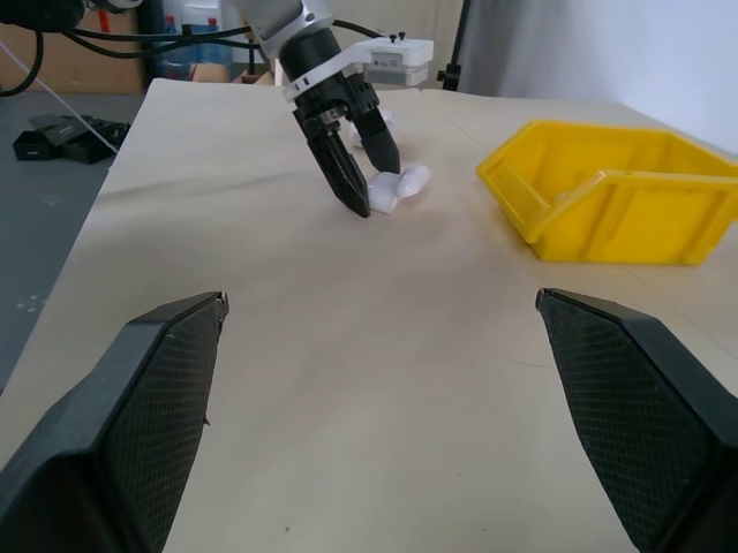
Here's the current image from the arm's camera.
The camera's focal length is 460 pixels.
Need the closer of pixel column 75, row 283 and pixel column 617, row 487 to the camera. Pixel column 617, row 487.
Need the closer of pixel column 682, row 389 and pixel column 59, row 285 to the camera. Pixel column 682, row 389.
Need the closer of pixel column 640, row 348 and pixel column 581, row 233 to the camera. Pixel column 640, row 348.
